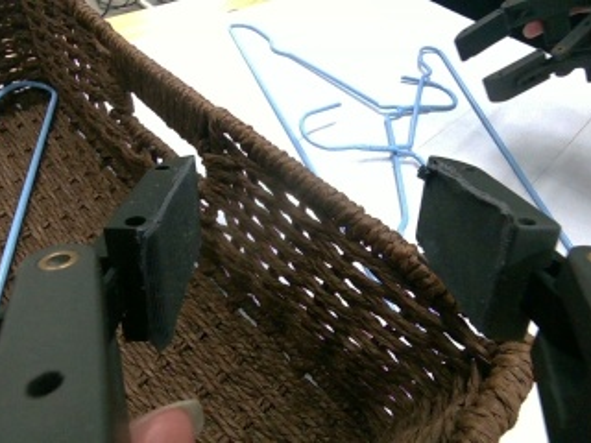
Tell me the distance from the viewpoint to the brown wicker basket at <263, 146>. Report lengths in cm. Roughly 16.1 cm.
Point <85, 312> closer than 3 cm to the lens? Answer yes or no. No.
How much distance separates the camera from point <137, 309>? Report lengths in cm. About 8.0 cm from the camera.
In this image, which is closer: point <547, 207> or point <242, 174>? Point <242, 174>, I think.
